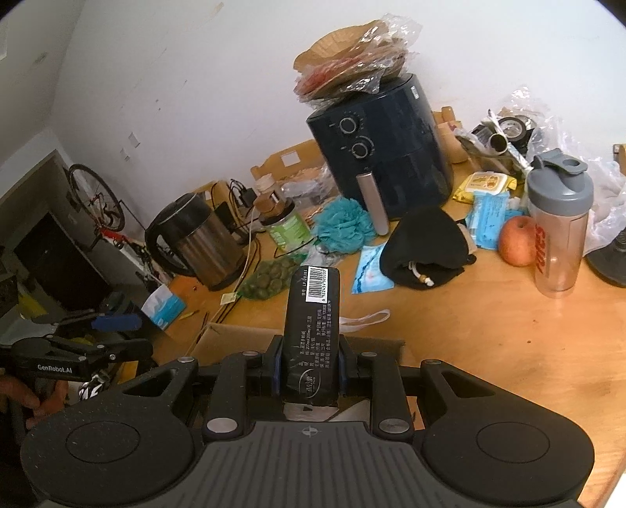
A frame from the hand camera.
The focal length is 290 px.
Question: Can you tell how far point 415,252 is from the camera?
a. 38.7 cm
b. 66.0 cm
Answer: a

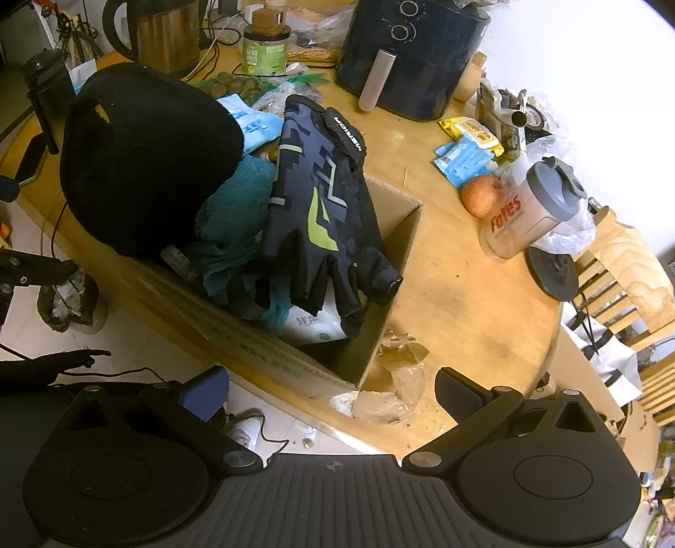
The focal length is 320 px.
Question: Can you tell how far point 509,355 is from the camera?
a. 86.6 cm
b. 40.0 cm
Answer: b

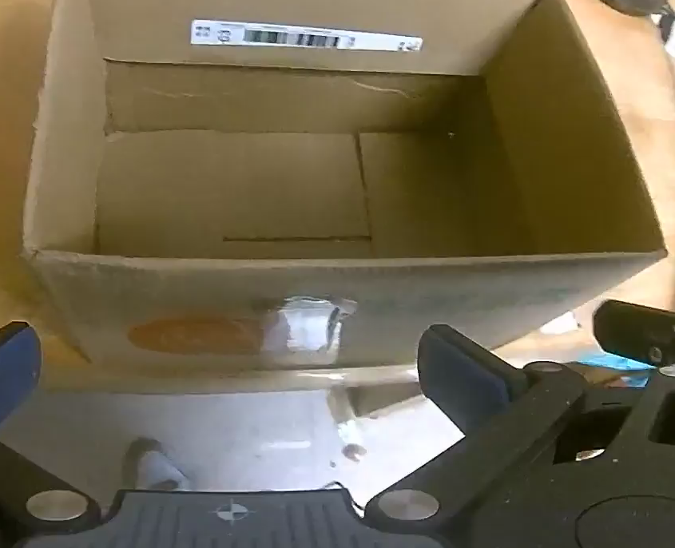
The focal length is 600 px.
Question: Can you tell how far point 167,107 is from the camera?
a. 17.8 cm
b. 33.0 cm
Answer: b

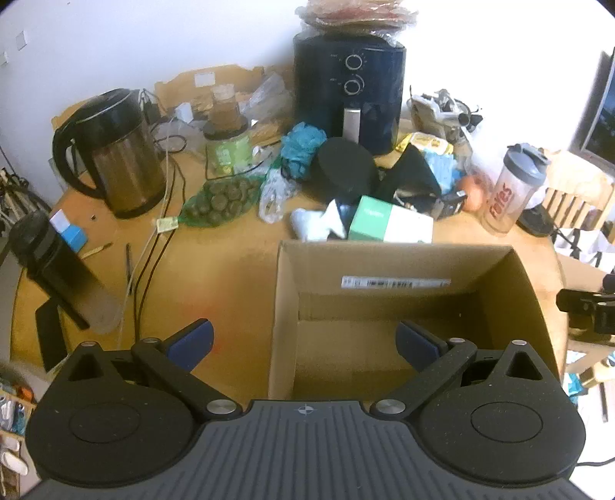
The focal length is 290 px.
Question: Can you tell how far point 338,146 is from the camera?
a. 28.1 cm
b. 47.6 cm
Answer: b

